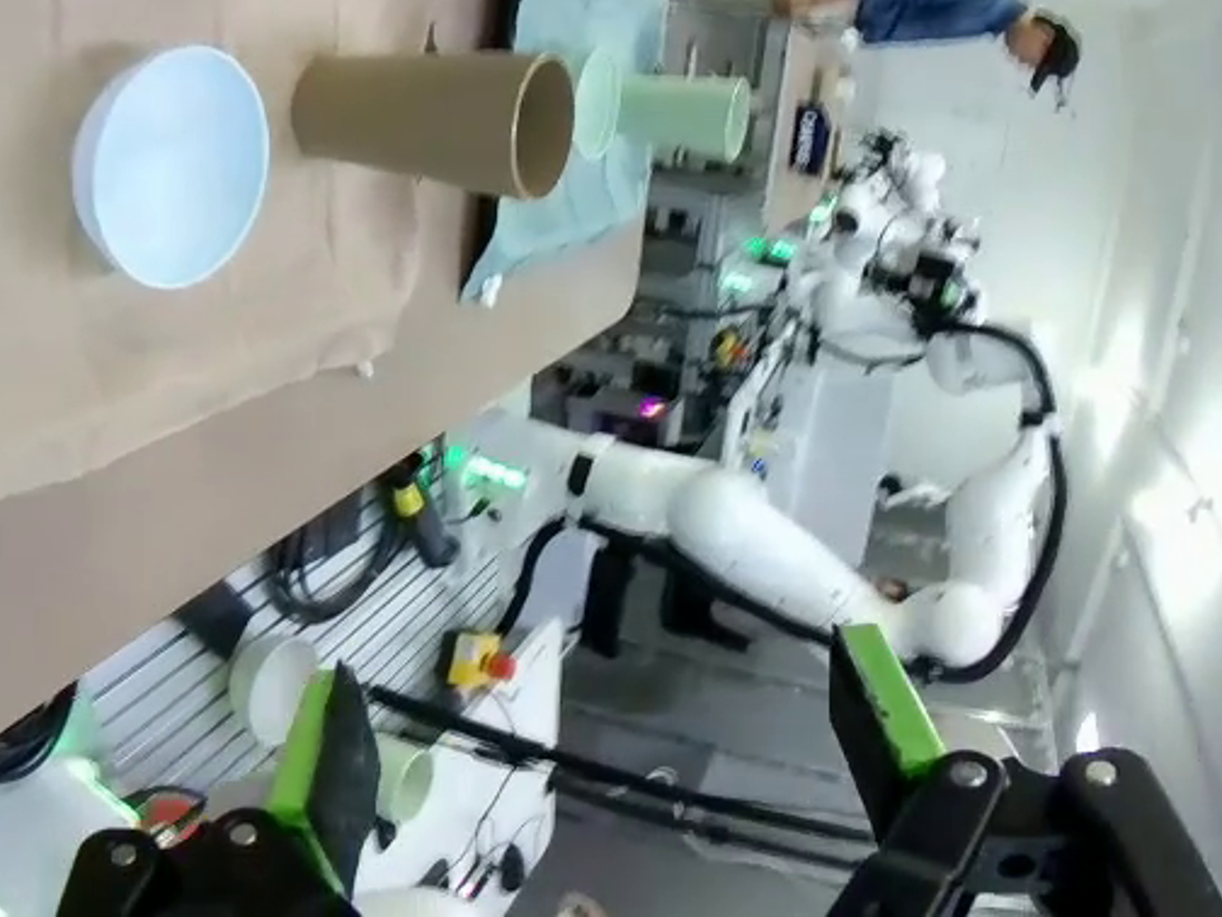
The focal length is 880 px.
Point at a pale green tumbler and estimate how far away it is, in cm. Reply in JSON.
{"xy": [697, 115], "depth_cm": 90.6}
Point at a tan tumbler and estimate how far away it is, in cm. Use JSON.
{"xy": [481, 122], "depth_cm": 44.8}
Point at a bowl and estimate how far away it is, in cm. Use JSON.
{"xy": [173, 134], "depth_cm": 35.8}
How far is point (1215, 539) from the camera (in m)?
2.902
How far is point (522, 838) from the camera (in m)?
1.395
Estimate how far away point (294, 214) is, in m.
0.519
